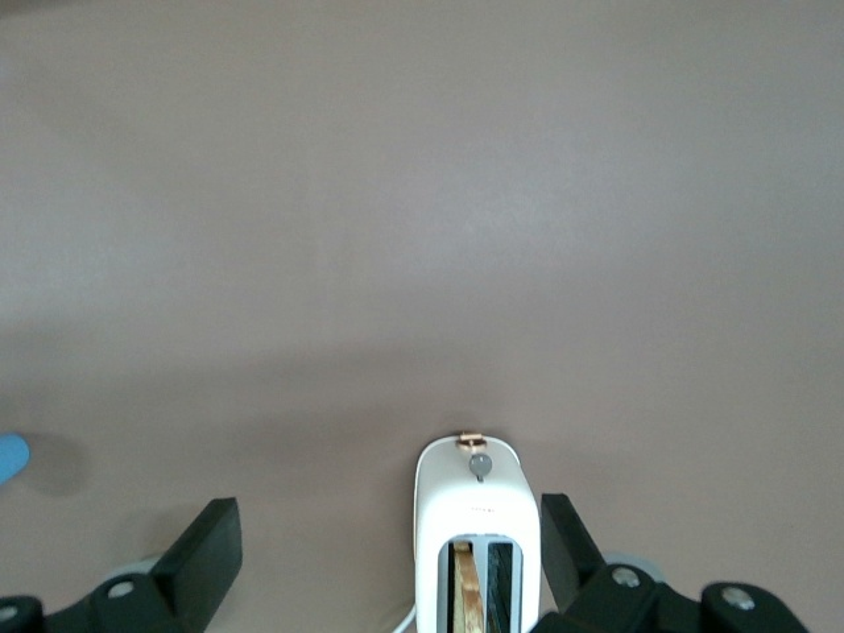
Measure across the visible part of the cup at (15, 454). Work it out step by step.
Actual span ≈ 5.6 cm
Endpoints: (15, 433), (15, 475)
Span in pixels = 475 − 433 = 42 px
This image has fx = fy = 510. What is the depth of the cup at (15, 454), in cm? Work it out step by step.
Depth = focal length × actual span ÷ span in pixels = 510 × 5.6 ÷ 42 = 68.0 cm
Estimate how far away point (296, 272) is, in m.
0.659
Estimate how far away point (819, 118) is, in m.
0.622
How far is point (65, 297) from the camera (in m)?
0.669
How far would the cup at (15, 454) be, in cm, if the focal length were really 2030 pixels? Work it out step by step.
Depth = focal length × actual span ÷ span in pixels = 2030 × 5.6 ÷ 42 = 270.7 cm
